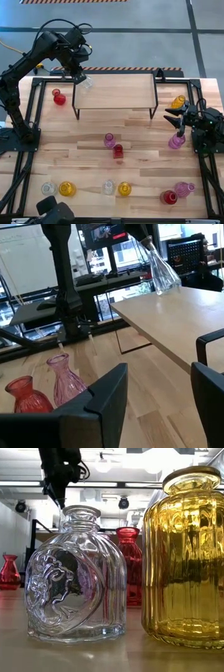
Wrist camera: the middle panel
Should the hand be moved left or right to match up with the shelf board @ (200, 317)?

right

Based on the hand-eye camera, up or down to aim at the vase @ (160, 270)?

up

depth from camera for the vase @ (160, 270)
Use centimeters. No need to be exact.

approx. 47 cm

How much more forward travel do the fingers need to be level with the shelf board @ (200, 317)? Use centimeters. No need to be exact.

approx. 19 cm

